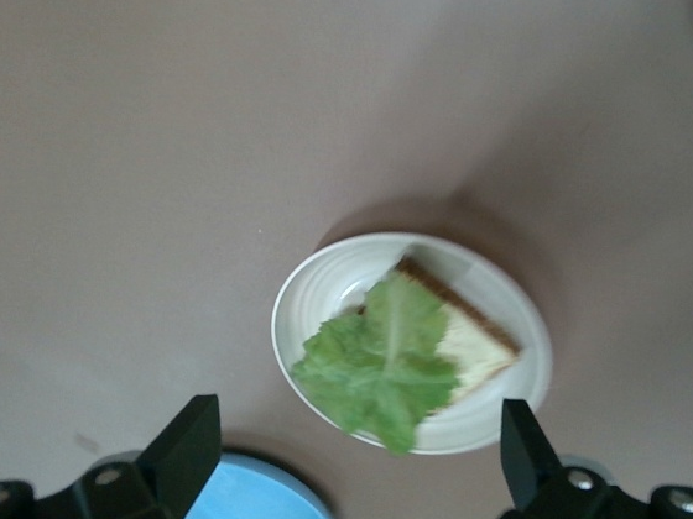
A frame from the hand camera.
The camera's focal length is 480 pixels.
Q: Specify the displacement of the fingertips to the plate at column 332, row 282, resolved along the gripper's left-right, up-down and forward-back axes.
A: 0.034 metres to the left, 0.004 metres up and 0.182 metres forward
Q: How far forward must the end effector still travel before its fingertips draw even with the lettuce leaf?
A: 0.154 metres
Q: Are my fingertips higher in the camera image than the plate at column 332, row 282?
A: no
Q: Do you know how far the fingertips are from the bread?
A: 0.185 metres
